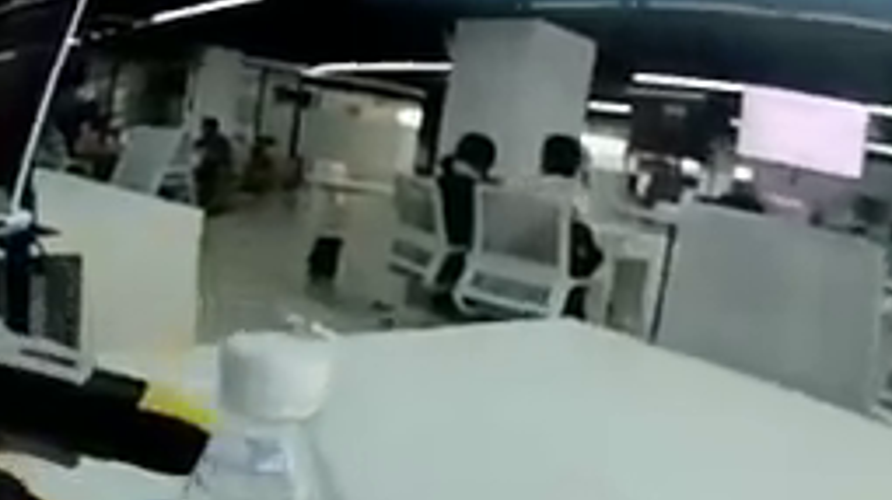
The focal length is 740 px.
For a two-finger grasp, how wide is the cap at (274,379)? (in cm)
3.1 centimetres
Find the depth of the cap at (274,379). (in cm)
20.4 centimetres
